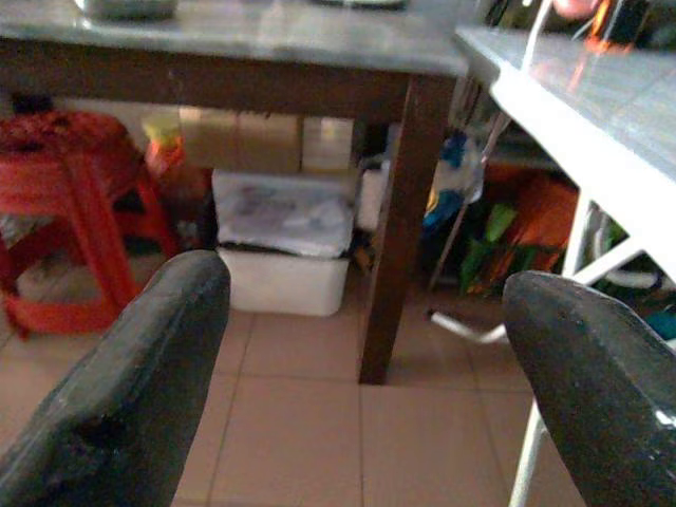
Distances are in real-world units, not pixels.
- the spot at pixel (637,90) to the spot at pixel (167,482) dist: 58.0 centimeters
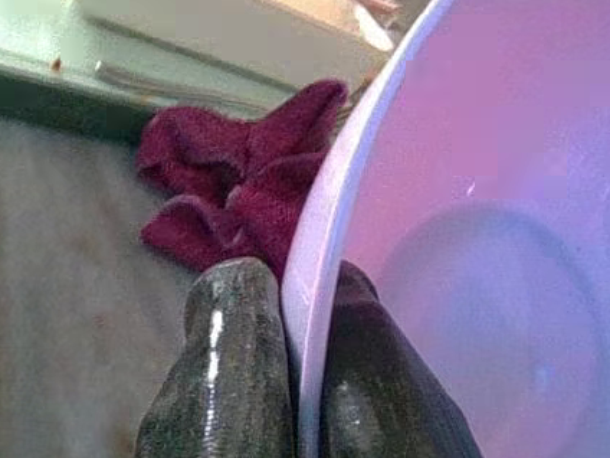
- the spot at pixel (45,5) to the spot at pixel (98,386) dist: 23.7 centimeters
